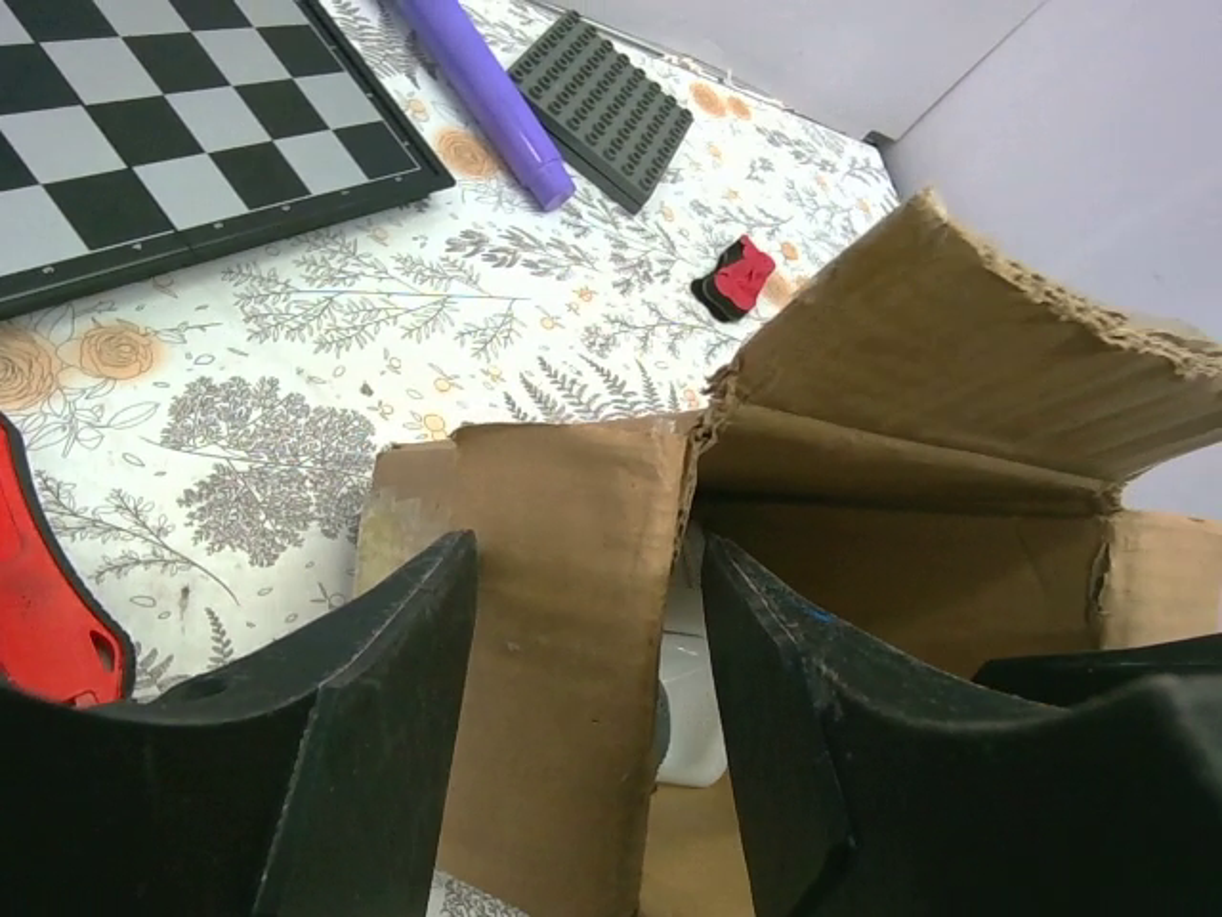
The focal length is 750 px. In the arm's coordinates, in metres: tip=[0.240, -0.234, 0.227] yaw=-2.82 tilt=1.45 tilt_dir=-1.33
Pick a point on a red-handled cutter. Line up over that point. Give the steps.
Red-handled cutter: at (65, 654)
Going straight down, the gripper lands at: (589, 556)
Error right in the image ≈ -0.089 m
Error up in the image ≈ 0.011 m (measured in the arm's xy plane; from this camera angle, the point appears below the landing spot)
Image right, in the arm's axes = (cos(yaw), sin(yaw)) = (cos(-2.82), sin(-2.82)) = (-0.949, -0.316)
Image up, in the arm's axes = (-sin(yaw), cos(yaw)) = (0.316, -0.949)
Move = error right × image right + error up × image up = -0.089 × (-0.949, -0.316) + 0.011 × (0.316, -0.949) = (0.088, 0.018) m
Target = tip + move = (0.240, -0.234) + (0.088, 0.018) = (0.328, -0.216) m
Length of the move = √(0.088² + 0.018²) = 0.090 m
Already lined up (within 0.02 m)? 0.090 ≥ 0.02, so no
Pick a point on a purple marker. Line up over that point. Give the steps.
Purple marker: at (482, 86)
Going straight down, the gripper lands at: (589, 556)
Error right in the image ≈ 0.014 m (measured in the arm's xy plane; from this camera angle, the point appears left of the landing spot)
Error up in the image ≈ 0.387 m
Image right, in the arm's axes = (cos(yaw), sin(yaw)) = (cos(-2.82), sin(-2.82)) = (-0.949, -0.316)
Image up, in the arm's axes = (-sin(yaw), cos(yaw)) = (0.316, -0.949)
Move = error right × image right + error up × image up = 0.014 × (-0.949, -0.316) + 0.387 × (0.316, -0.949) = (0.109, -0.372) m
Target = tip + move = (0.240, -0.234) + (0.109, -0.372) = (0.349, -0.606) m
Length of the move = √(0.109² + (-0.372)²) = 0.388 m
Already lined up (within 0.02 m)? 0.388 ≥ 0.02, so no
